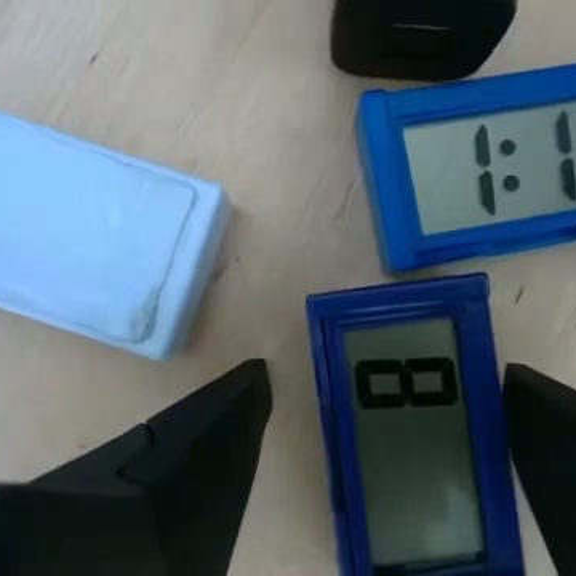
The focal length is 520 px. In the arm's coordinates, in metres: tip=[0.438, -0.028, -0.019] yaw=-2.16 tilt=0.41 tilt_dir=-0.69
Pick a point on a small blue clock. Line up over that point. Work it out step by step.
Small blue clock: at (416, 424)
Going straight down, the gripper lands at: (380, 383)
Gap right in the image ≈ 0.004 m
Gap up in the image ≈ -0.006 m
Image right, in the arm's axes = (cos(yaw), sin(yaw)) = (cos(-2.16), sin(-2.16)) = (-0.556, -0.831)
Image up, in the arm's axes = (-sin(yaw), cos(yaw)) = (0.831, -0.556)
Move = gap right * image right + gap up * image up = 0.004 * (-0.556, -0.831) + (-0.006) * (0.831, -0.556) = (-0.007, 0.000) m
New position = tip + move = (0.438, -0.028) + (-0.007, 0.000) = (0.431, -0.028) m
Distance to move = sqrt((-0.007)^2 + 0.000^2) = 0.007 m
Lined up before the move (within 0.02 m)? 0.007 < 0.02, so yes
